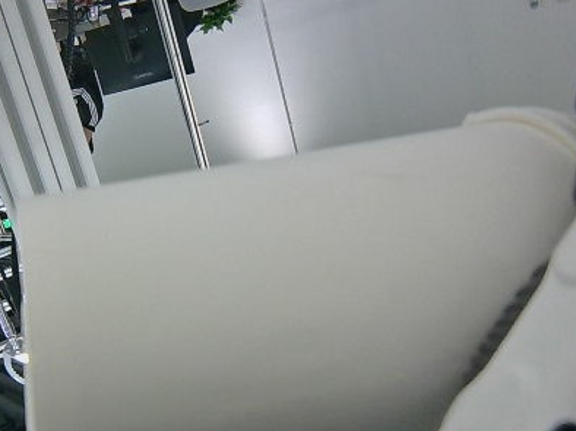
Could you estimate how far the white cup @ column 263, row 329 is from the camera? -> It's about 0.112 m away.
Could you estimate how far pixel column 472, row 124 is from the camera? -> It's about 0.125 m away.
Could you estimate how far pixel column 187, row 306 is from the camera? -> It's about 0.113 m away.
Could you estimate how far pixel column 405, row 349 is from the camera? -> It's about 0.113 m away.
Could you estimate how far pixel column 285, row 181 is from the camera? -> It's about 0.120 m away.
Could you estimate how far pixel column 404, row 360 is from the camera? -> It's about 0.113 m away.
